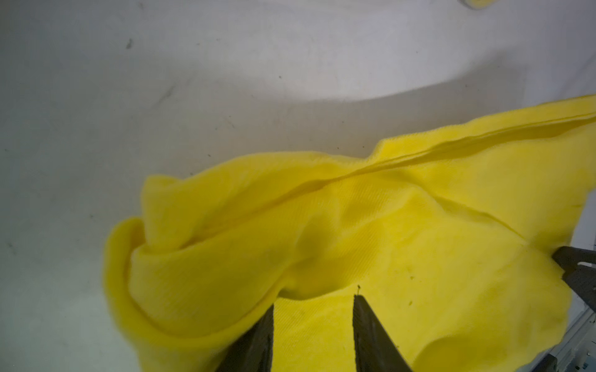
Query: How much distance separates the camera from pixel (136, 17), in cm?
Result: 8.3
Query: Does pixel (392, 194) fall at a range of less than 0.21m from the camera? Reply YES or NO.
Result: YES
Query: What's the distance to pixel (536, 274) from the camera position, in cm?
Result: 21.3
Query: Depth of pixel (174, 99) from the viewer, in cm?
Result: 9.3
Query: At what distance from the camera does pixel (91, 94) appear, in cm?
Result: 8.2
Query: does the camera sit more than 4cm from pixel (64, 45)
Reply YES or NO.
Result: YES
